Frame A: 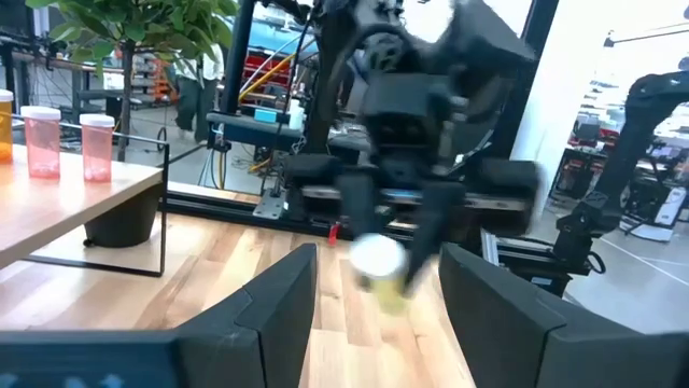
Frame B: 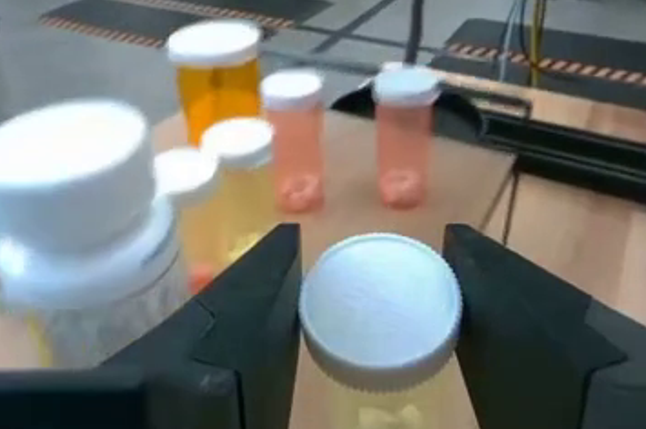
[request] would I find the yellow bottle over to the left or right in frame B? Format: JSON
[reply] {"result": "left"}
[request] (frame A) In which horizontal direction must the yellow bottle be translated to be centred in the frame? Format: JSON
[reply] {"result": "right"}
